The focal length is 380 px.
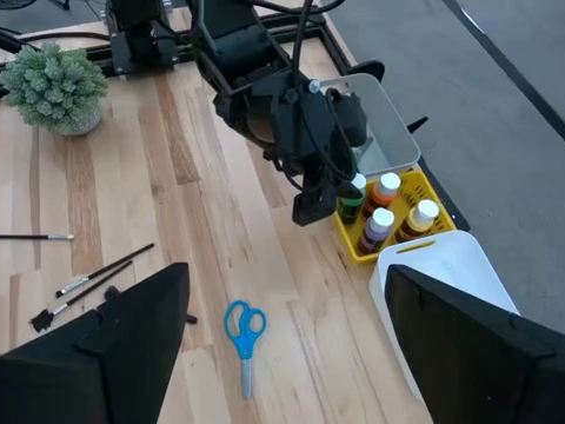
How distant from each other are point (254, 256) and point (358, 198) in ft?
0.566

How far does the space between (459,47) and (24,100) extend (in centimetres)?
226.7

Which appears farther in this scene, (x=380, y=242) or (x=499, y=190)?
(x=499, y=190)

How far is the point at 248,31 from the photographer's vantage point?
15.09 inches

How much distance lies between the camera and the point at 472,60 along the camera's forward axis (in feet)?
7.049

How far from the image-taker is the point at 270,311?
532mm

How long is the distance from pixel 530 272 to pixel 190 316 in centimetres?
149.7

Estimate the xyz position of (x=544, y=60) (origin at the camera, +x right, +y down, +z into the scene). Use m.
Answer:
(1.424, -0.826, 2.181)

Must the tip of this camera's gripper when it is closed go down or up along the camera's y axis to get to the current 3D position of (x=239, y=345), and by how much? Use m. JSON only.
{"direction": "down", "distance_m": 0.158}

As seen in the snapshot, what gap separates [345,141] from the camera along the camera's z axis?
408 millimetres

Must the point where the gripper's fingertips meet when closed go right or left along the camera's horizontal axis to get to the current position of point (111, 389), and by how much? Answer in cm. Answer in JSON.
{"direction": "left", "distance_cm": 3.0}

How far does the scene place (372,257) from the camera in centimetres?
51.9

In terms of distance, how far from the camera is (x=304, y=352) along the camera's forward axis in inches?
20.04

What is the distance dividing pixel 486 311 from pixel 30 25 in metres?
2.563

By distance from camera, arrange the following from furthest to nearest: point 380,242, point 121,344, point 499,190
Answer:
point 499,190 > point 380,242 > point 121,344

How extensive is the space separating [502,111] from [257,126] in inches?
78.12

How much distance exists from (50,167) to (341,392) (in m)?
0.575

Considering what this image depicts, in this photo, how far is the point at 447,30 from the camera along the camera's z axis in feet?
7.439

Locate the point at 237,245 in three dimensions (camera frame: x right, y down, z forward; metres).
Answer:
(-0.070, 0.051, 0.577)

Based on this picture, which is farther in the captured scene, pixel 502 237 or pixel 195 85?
pixel 502 237

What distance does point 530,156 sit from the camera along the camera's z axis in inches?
72.42

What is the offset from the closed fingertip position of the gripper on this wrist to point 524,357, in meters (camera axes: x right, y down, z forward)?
(0.036, 0.004, -0.047)

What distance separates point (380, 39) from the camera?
7.164 feet

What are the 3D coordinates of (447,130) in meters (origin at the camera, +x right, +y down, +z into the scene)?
(0.787, -0.391, 1.885)

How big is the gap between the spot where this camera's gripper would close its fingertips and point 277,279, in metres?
0.453

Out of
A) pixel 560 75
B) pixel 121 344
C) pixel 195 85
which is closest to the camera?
pixel 121 344

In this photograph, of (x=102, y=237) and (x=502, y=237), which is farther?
(x=502, y=237)
